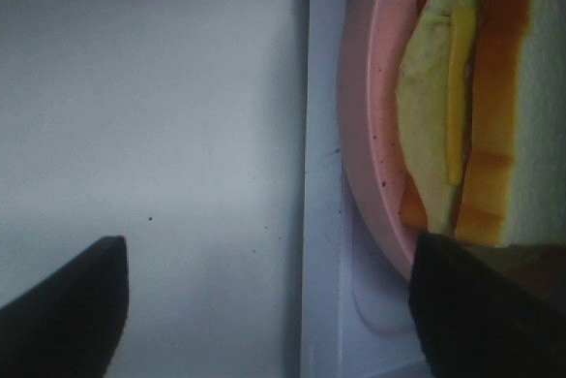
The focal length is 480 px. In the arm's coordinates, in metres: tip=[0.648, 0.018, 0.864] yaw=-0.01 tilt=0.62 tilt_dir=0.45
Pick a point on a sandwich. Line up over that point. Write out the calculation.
Sandwich: at (503, 95)
Spot straight below the gripper: (128, 191)
Gap right in the image ≈ 0.148 m
Gap up in the image ≈ 0.044 m
Image right, in the arm's axes = (cos(yaw), sin(yaw)) = (cos(-0.01), sin(-0.01)) = (1.000, -0.010)
Image up, in the arm's axes = (-sin(yaw), cos(yaw)) = (0.010, 1.000)
Move = gap right * image right + gap up * image up = 0.148 * (1.000, -0.010) + 0.044 * (0.010, 1.000) = (0.148, 0.043) m
Target = tip + move = (0.648, 0.018) + (0.148, 0.043) = (0.796, 0.061) m
Length of the move = sqrt(0.148^2 + 0.043^2) = 0.154 m
Lined up already (within 0.02 m)? 0.154 >= 0.02, so no
